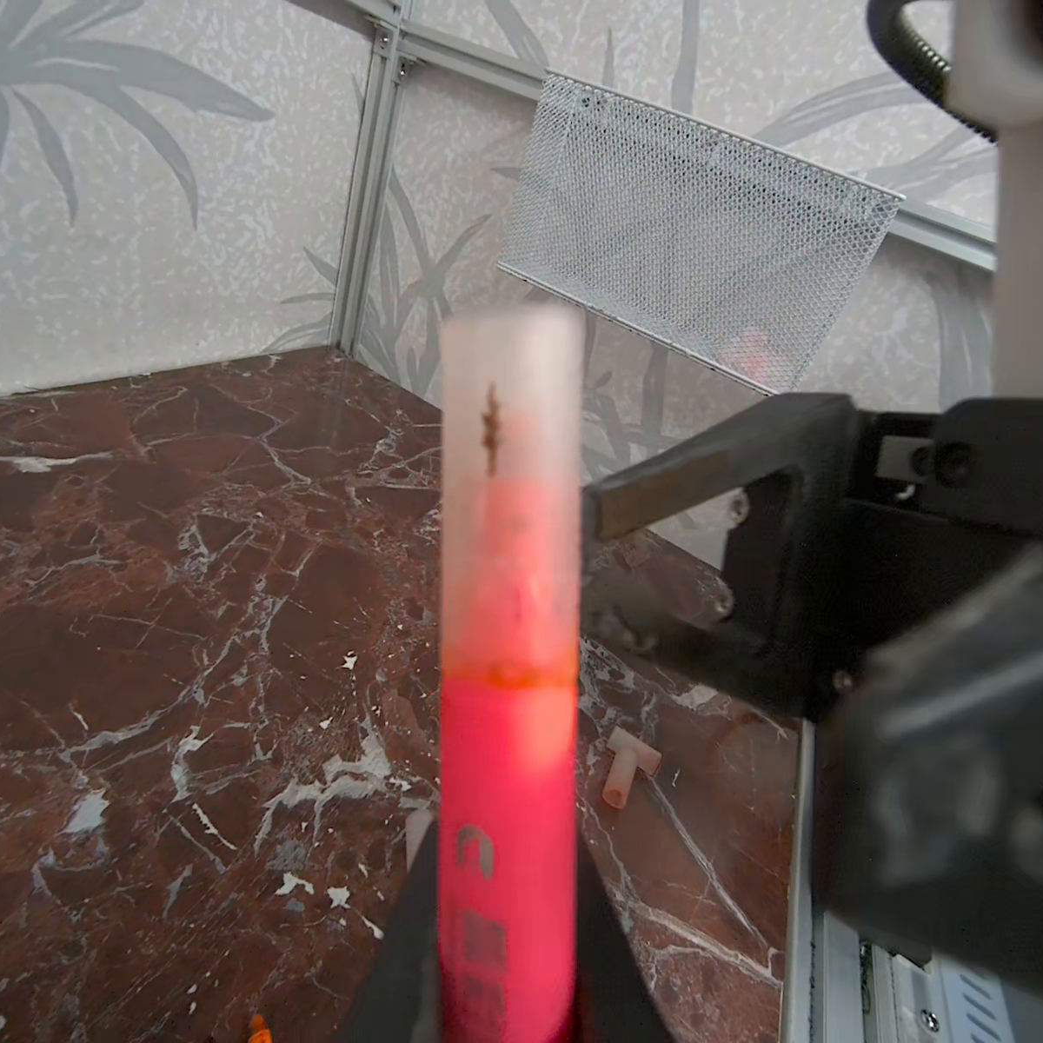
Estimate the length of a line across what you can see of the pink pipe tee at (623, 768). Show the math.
Physical size ≈ 4.9 cm
Edge pixels: (603, 801), (641, 740)
Size in the image = √((641 - 603)² + (801 - 740)²) = 72 px
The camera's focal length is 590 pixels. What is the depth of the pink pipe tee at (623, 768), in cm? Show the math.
Distance = focal length · physical size / size in the image = 590 · 4.9 / 72 = 40.2 cm
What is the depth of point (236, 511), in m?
0.484
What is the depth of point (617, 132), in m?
0.621
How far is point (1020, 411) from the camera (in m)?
0.100
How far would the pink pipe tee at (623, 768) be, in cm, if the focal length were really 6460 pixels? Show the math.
Distance = focal length · physical size / size in the image = 6460 · 4.9 / 72 = 439.6 cm
